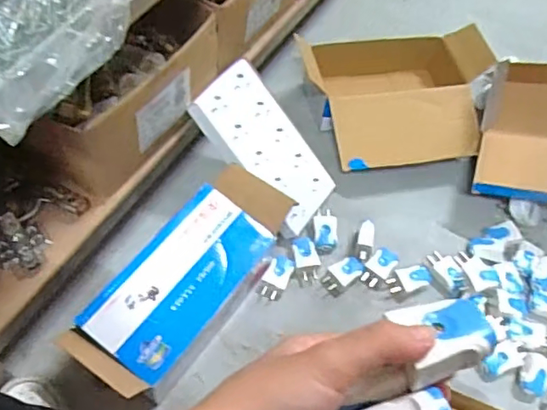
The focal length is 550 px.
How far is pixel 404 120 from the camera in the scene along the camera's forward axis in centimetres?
77.4

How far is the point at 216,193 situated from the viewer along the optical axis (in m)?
0.655

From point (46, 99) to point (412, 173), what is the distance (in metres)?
0.552

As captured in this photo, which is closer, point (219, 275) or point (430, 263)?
point (219, 275)

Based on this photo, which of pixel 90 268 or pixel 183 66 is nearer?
pixel 183 66

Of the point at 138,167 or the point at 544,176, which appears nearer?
the point at 138,167

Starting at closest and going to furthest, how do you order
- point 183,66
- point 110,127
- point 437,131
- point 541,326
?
point 110,127, point 183,66, point 541,326, point 437,131

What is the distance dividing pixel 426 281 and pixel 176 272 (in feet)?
1.030

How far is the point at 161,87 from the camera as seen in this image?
1.883ft

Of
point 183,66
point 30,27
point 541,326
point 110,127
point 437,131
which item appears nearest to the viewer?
point 30,27

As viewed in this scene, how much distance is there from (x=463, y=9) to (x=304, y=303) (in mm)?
642

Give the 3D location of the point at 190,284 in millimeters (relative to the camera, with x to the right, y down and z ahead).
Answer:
(-91, 87, 604)

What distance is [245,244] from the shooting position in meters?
0.644

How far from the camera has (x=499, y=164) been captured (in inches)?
28.80

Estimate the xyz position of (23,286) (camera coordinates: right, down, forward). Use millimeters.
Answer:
(-249, 81, 547)

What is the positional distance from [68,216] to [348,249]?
13.68 inches

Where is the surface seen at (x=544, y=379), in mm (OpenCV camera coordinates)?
(310, 199, 636)

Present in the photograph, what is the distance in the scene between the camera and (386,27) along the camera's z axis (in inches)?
37.53

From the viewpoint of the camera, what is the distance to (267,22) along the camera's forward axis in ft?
2.408

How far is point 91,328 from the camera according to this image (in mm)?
554

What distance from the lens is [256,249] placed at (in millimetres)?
645

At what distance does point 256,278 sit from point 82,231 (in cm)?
21.1

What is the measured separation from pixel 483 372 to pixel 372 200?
0.260 m
